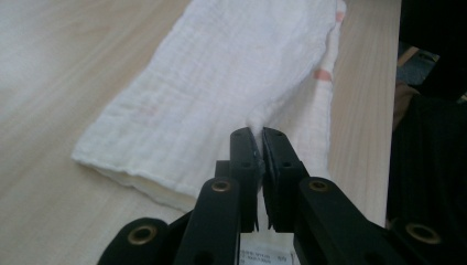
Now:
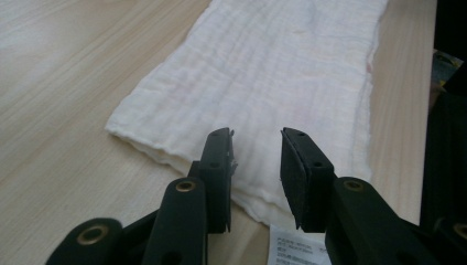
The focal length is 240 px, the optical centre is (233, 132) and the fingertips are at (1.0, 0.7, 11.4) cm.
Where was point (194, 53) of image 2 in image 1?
[156, 77]
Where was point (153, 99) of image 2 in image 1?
[116, 125]
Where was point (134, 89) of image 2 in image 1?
[99, 117]
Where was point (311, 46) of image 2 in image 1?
[271, 60]
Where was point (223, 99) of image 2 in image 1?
[185, 118]
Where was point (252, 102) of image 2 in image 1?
[215, 117]
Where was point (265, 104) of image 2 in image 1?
[228, 118]
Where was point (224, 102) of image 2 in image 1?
[186, 120]
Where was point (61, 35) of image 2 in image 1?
[34, 68]
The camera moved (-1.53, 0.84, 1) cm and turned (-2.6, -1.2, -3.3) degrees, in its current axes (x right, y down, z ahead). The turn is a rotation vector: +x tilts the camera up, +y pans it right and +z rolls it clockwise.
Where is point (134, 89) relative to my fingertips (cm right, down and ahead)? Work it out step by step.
In image 1: (99, 117)
Lens distortion: too large to triangulate
Estimated depth: about 14.5 cm
Right of the camera = (x - centre x) * depth / focal length = (134 - 233) * 14.5 / 240 = -6.0 cm
Down from the camera = (y - centre y) * depth / focal length = (89 - 132) * 14.5 / 240 = -2.6 cm
Offset = (right, down, depth) - fingertips = (-6.0, -2.6, 14.5) - (1.0, 0.7, 11.4) = (-7.0, -3.3, 3.1) cm
Is that point where the fingertips would close? no
